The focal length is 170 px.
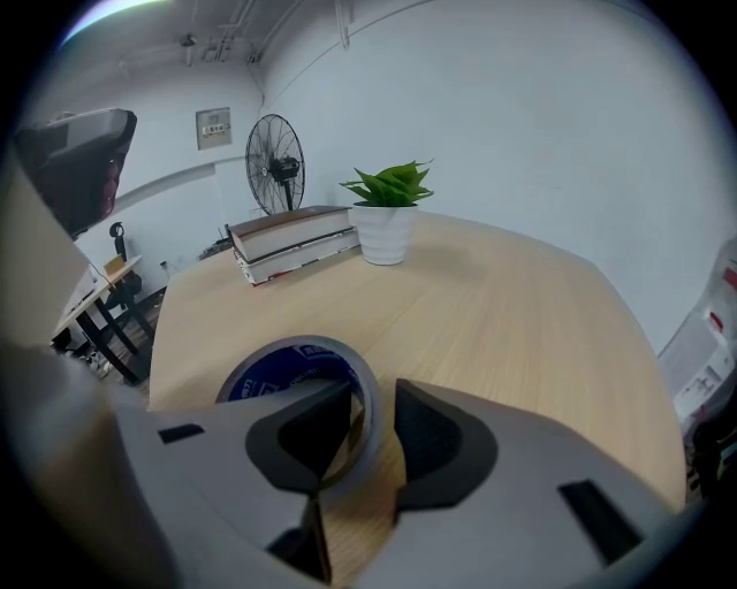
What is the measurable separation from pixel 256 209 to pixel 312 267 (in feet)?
8.829

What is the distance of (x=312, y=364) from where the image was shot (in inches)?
4.54

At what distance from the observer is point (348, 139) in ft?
3.249

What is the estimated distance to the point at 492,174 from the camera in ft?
1.951

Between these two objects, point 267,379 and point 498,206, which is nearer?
point 267,379

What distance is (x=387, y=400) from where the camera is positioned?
0.386 ft

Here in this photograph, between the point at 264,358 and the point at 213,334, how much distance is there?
137 millimetres

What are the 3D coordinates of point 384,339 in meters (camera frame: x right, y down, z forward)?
(0.013, 0.045, 0.167)

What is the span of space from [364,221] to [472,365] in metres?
0.237

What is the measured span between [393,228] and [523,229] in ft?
2.518

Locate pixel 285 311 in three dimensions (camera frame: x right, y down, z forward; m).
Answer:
(-0.107, 0.021, 0.205)

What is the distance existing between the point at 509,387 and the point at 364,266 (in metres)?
0.260

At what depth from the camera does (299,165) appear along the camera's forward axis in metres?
1.045

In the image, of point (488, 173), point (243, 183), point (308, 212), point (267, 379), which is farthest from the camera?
point (243, 183)

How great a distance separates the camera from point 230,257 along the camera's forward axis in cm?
37.8

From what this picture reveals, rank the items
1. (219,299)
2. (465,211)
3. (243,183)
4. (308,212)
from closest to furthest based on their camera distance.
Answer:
(219,299) < (308,212) < (465,211) < (243,183)

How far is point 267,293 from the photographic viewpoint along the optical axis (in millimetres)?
237

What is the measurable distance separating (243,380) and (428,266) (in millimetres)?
299

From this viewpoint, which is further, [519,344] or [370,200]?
[370,200]

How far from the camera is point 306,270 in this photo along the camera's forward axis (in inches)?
11.43

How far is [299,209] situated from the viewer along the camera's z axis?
1.216 feet

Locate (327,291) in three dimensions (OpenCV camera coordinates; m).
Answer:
(-0.060, -0.004, 0.238)

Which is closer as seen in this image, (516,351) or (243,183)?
(516,351)
